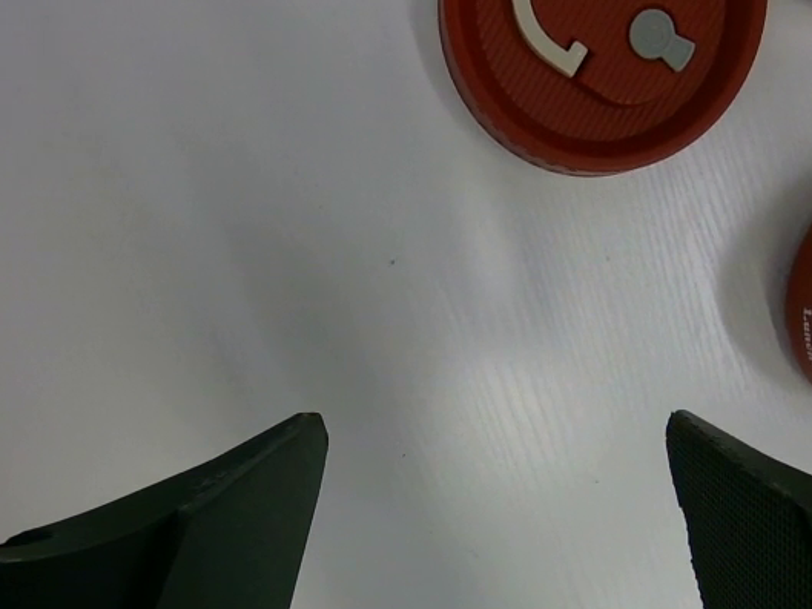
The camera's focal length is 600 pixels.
### Relative to the hand, does the red lid at (599, 77) fall on the left or right?
right

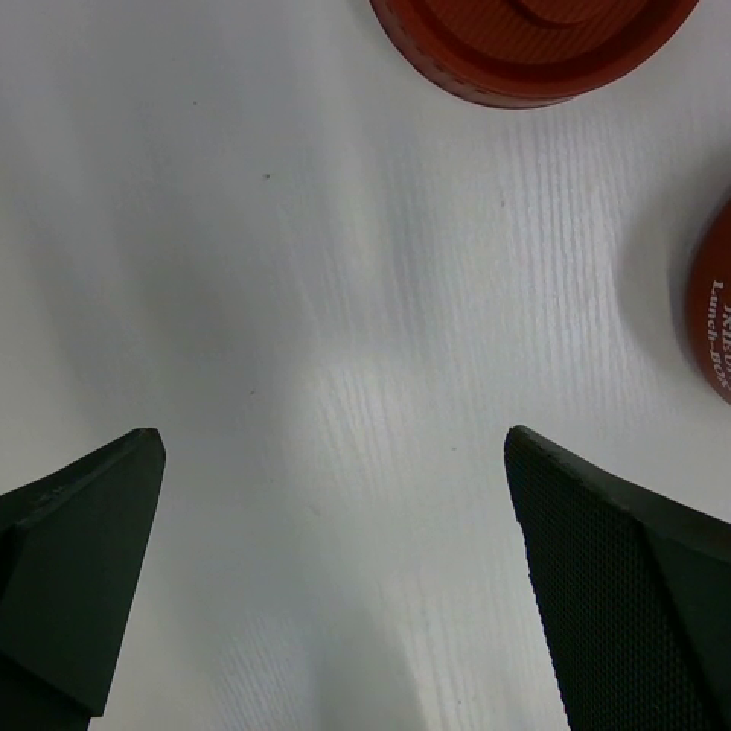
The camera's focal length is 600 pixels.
### Relative to the hand, does the red lid at (491, 52) fall on the left or right?
right

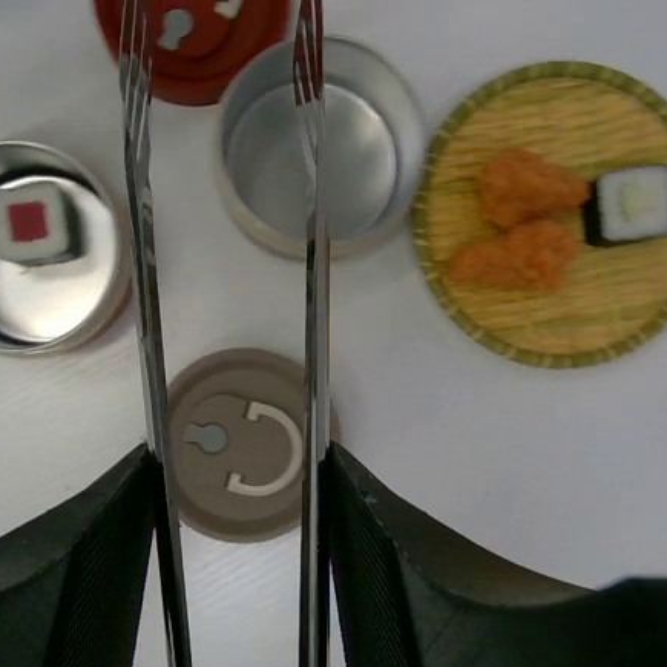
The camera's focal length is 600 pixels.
### Relative to the hand, does the round yellow woven plate at (588, 118) fall on the left or right?
right

